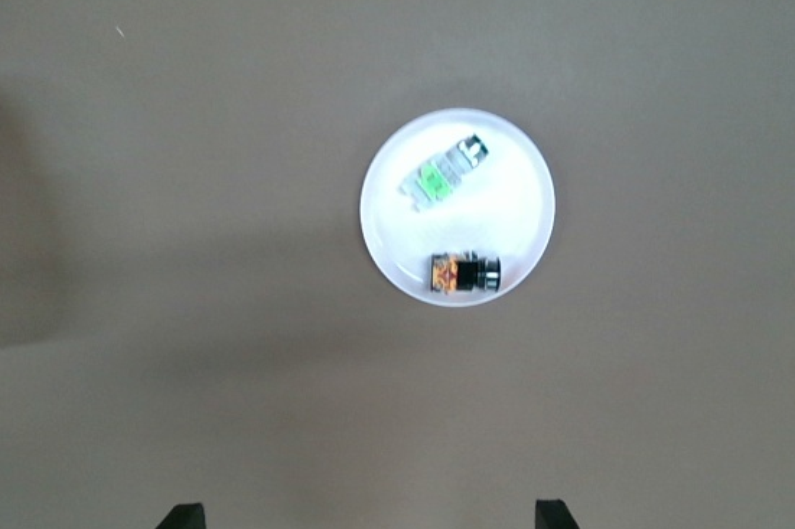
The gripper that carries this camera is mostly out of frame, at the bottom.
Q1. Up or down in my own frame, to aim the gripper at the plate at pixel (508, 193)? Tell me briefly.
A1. It's up in the gripper's frame.

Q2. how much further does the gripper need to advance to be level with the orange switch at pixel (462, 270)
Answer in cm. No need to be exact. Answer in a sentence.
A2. Looking down the gripper's axis, the fingertips are behind the orange switch at pixel (462, 270) by 38 centimeters.

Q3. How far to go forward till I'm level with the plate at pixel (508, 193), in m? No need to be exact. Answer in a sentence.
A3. To be level with the plate at pixel (508, 193), the gripper must still advance 0.39 meters.

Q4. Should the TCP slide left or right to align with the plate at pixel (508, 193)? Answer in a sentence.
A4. The plate at pixel (508, 193) is positioned to the gripper's right.

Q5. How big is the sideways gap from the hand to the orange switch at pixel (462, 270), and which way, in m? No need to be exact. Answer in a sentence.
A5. The TCP must translate sideways to align with the orange switch at pixel (462, 270), by 0.07 meters right.

